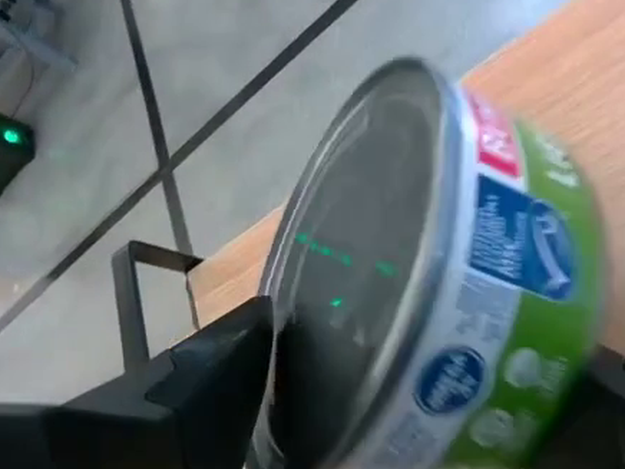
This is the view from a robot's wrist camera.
For this image, determine the depth of the green-labelled tin at (446, 280). Answer in inches.

2.5 inches.

Could you check which is nearer to the camera, the spot at (72, 233) or the spot at (344, 445)?

The spot at (344, 445).

Check whether the spot at (68, 96) lies at a greater depth than the spot at (363, 353). Answer yes or no.

Yes.

